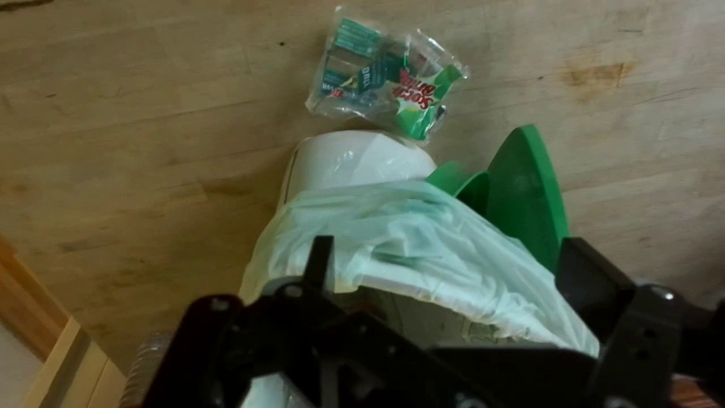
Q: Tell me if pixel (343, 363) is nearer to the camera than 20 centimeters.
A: yes
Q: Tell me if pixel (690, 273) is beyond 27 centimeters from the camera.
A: yes
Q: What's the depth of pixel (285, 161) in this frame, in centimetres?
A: 39.7 centimeters
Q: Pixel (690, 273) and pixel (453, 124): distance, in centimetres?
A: 43.8 centimeters
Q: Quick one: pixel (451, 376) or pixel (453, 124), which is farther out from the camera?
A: pixel (453, 124)
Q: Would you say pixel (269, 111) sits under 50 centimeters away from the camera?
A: yes
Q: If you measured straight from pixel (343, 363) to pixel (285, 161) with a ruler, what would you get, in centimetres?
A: 32.5 centimeters
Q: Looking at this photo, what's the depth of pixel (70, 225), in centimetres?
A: 41.0 centimeters
